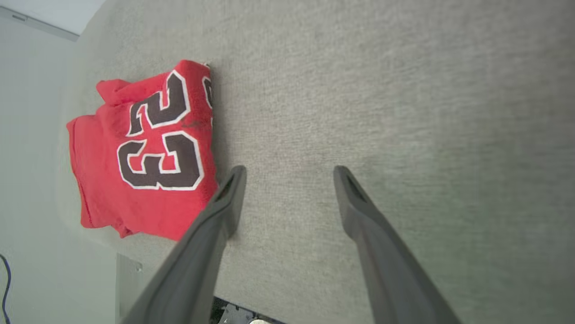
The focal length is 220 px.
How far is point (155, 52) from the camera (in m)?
0.242
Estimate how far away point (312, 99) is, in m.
0.138
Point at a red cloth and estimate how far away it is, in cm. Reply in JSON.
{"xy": [146, 179], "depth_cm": 17.6}
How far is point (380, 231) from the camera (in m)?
0.072
